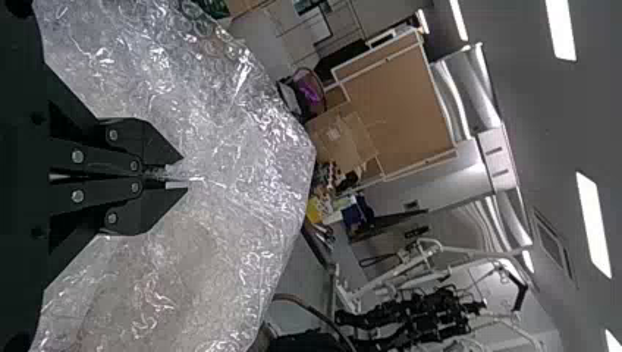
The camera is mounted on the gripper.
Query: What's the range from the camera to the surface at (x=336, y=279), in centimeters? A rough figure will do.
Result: approx. 332 centimeters
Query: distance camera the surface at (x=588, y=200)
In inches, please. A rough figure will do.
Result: approx. 121 inches
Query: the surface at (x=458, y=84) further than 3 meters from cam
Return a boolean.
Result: true
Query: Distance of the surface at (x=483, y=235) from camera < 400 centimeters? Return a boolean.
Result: false
